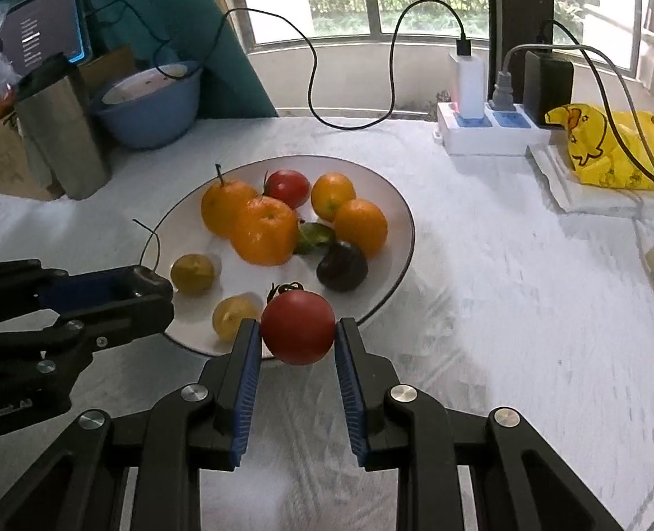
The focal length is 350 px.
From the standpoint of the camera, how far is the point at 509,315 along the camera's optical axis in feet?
0.582

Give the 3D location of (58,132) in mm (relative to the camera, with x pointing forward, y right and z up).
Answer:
(263, -282, 136)

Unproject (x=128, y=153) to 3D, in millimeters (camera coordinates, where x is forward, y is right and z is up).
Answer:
(390, -265, 147)

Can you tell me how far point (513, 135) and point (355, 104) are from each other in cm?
167.3

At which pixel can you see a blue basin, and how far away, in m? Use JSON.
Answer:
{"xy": [148, 107], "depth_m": 0.320}

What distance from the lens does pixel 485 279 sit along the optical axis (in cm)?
19.7

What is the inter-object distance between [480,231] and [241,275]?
166mm

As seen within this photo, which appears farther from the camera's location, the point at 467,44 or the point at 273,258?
the point at 467,44

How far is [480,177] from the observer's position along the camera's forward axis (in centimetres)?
26.5

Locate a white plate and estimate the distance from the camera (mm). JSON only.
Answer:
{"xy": [400, 208], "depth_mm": 210}

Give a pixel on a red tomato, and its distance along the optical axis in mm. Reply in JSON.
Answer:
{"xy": [297, 326], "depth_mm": 116}

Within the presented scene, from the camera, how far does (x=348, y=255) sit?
7.30 inches

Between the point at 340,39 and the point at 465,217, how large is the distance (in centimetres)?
177.6

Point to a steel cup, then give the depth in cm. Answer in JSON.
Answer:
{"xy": [64, 140], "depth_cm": 27.3}

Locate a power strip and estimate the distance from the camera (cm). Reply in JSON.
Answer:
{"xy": [487, 126], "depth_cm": 27.2}

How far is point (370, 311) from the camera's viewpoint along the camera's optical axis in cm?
16.0

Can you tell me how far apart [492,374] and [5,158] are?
57.0cm

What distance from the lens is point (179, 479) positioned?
5.2 centimetres

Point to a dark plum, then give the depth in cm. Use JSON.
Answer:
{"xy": [342, 265], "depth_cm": 18.5}

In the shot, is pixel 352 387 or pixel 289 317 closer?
pixel 352 387

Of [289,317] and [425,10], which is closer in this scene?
[289,317]

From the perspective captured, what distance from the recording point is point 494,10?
0.288 meters

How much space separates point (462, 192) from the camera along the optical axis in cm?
25.5
